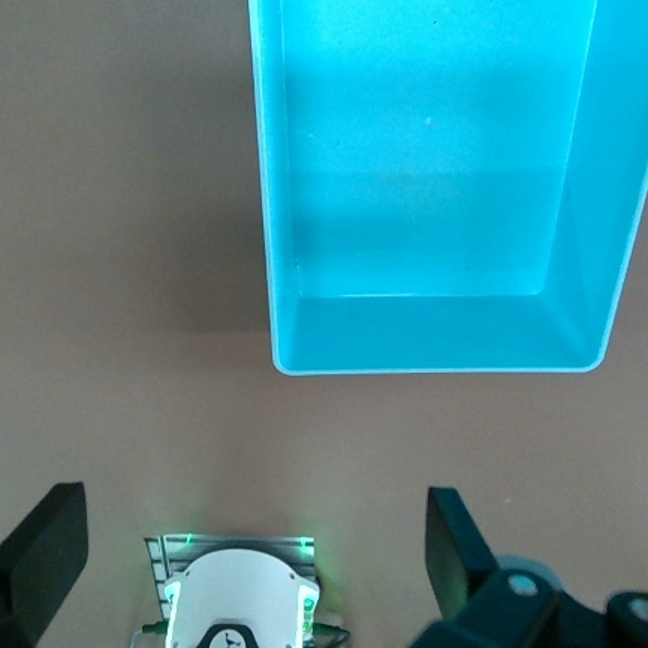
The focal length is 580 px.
Q1. In the direction the fingers point, how far is the blue box at (464,86) ahead of the jaws? No need to be exact. Answer in a sentence.
A1. The blue box at (464,86) lies ahead of the gripper tips, along the gripper axis, by 28 cm.

Q2. Up or down, in the image from the gripper's camera, to point the fingers at the blue box at (464,86)? Answer in a sentence.
A2. Going by the hand-eye camera, the hand must shift toward the blue box at (464,86) up.

Q3. Identify whether the blue box at (464,86) is left or right of the gripper in the image. Answer in a sentence.
A3. To reach the blue box at (464,86), the hand has to go right.

